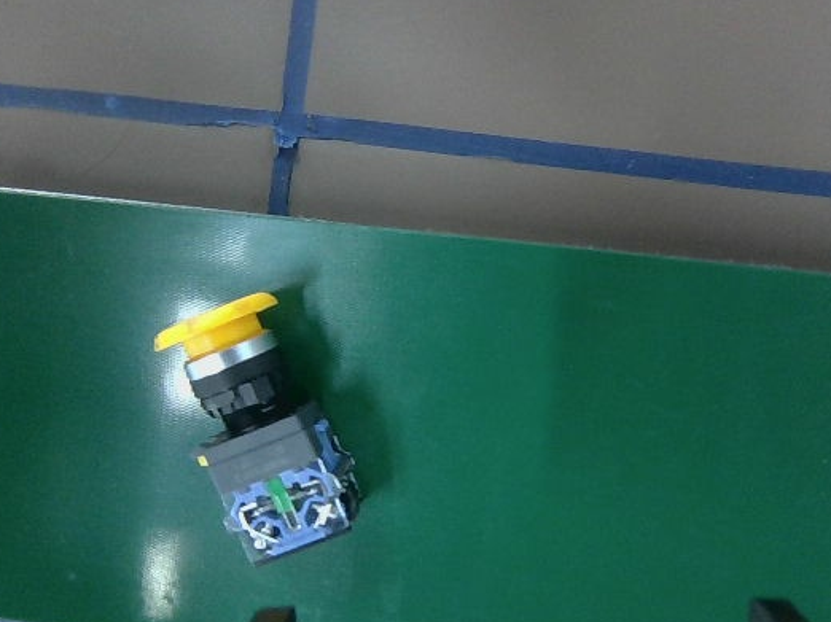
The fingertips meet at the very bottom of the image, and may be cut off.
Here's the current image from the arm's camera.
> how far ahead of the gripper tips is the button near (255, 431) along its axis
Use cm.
7.3 cm
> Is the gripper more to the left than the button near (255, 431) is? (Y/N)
N
